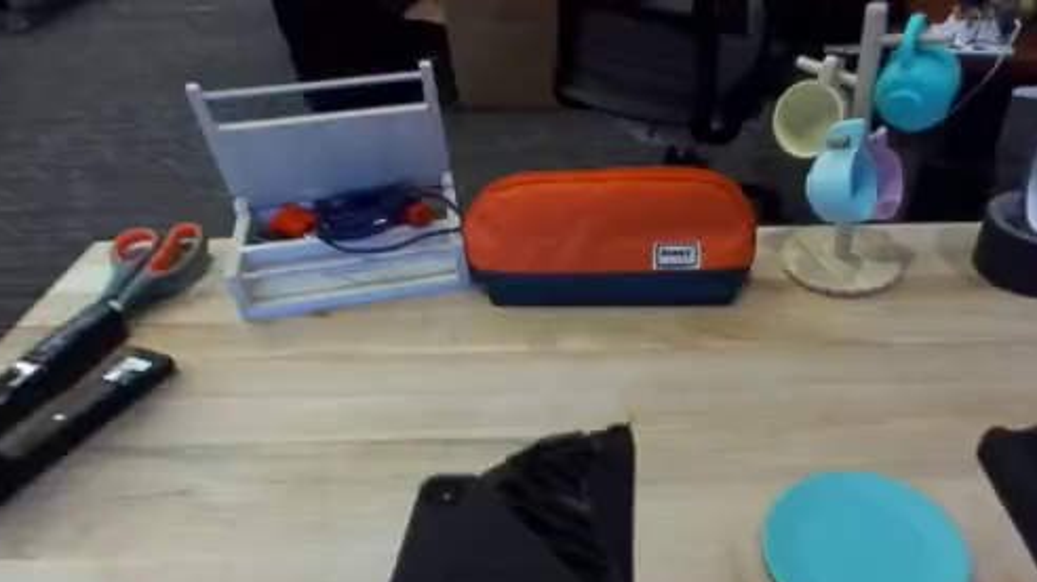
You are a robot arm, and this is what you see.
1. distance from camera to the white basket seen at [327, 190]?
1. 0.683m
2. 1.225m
1.
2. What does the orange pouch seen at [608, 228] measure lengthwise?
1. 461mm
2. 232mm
2.
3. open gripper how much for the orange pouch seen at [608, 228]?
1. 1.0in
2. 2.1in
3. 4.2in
3.
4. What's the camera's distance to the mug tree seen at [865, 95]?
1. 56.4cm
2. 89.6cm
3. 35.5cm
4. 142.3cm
1.
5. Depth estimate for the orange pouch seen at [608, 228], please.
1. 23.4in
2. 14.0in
1.
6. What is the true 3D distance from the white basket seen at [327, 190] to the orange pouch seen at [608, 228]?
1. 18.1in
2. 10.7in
2.
